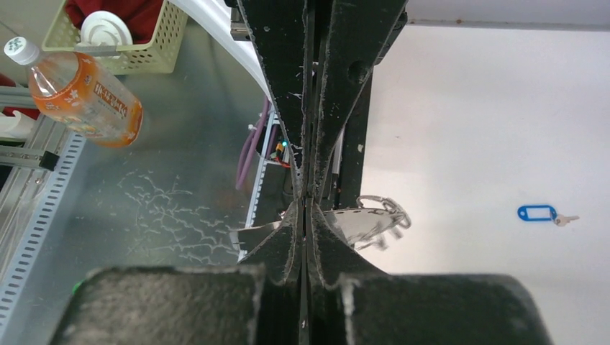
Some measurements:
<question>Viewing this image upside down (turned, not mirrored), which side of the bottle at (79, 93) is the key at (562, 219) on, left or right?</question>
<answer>left</answer>
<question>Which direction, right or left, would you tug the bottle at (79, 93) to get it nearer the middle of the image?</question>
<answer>right</answer>
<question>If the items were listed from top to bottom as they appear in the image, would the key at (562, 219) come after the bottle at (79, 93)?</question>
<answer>yes</answer>
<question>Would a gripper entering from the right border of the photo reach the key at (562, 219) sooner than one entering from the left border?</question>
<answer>yes</answer>
